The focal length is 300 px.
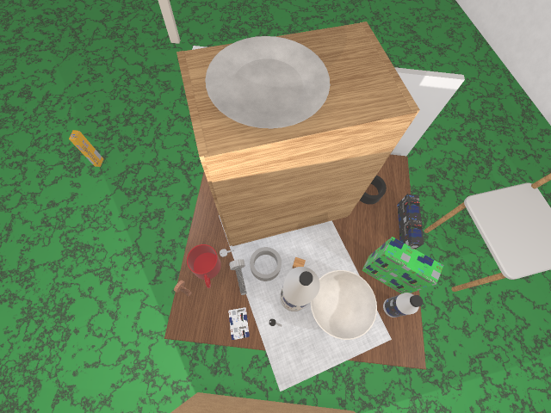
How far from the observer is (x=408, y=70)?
2.928ft

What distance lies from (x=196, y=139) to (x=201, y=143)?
0.49 inches

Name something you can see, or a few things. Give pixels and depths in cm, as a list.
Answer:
- bottle (299, 288): 71.0 cm
- mug (204, 262): 99.8 cm
- box (410, 221): 99.5 cm

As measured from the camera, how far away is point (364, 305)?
0.94m

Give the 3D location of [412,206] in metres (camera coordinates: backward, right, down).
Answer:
(-1.018, 0.459, 0.001)

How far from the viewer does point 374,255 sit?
93.3 centimetres

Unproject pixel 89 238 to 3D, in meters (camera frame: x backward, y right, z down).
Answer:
(-1.873, -1.142, 0.199)

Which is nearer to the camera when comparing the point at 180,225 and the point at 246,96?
the point at 246,96

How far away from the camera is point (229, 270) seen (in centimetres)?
99.5

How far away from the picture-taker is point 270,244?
1.04 metres

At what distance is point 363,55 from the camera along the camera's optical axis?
0.66 meters

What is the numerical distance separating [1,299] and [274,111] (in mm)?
2035

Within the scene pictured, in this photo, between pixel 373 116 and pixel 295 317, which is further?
pixel 295 317

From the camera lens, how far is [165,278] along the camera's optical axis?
1792 mm

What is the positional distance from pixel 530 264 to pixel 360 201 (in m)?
0.99

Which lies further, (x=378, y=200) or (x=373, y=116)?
(x=378, y=200)

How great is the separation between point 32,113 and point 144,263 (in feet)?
4.93

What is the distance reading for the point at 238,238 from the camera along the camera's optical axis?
97.4 centimetres
